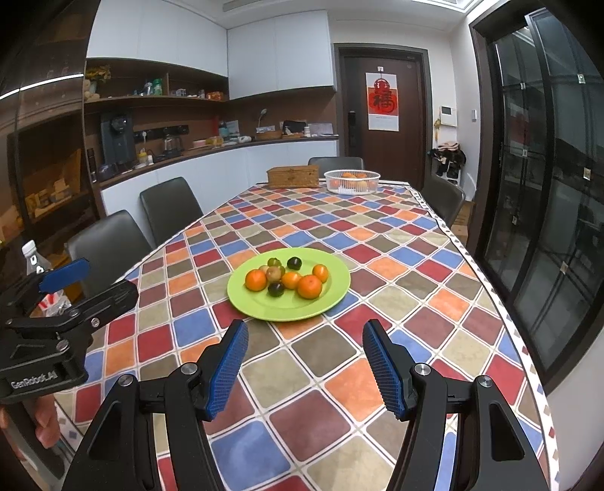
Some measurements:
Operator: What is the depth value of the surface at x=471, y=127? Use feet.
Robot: 4.7ft
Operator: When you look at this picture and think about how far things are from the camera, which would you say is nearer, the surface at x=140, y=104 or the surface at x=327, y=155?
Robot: The surface at x=140, y=104
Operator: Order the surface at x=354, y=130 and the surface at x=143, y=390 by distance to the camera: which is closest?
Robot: The surface at x=143, y=390
